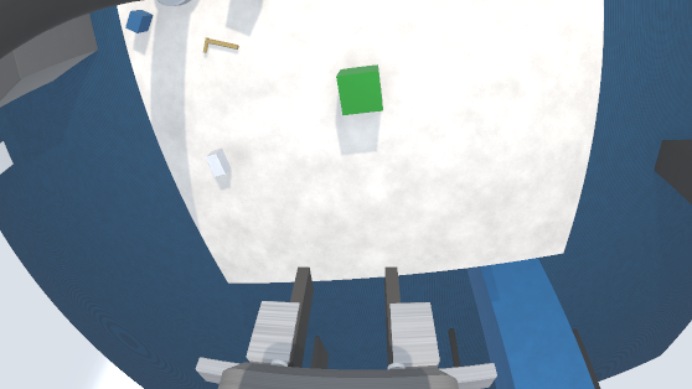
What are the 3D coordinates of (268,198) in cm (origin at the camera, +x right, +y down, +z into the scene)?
(-13.6, 0.7, 54.1)

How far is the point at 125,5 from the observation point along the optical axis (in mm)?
360

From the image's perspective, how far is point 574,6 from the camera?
0.312 meters

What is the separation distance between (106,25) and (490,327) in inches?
90.03

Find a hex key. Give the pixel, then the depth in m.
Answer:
(218, 43), 0.394 m

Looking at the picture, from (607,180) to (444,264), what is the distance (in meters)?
1.473

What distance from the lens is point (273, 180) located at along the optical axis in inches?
20.44

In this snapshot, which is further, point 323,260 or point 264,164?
point 323,260

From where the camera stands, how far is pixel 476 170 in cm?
47.7

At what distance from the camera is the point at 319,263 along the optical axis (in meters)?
0.616

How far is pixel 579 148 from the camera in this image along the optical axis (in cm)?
43.1

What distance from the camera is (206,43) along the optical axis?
0.394 m

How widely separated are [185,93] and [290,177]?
227 millimetres

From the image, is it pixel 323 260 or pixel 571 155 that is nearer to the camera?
pixel 571 155

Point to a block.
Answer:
[360, 89]

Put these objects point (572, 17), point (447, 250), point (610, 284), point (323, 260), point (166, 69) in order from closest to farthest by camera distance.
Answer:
point (572, 17) → point (166, 69) → point (447, 250) → point (323, 260) → point (610, 284)

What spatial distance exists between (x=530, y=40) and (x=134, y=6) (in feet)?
1.994

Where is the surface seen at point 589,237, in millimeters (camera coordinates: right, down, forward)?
(1532, 264, 1545)

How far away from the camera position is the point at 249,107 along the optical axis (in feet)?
1.482
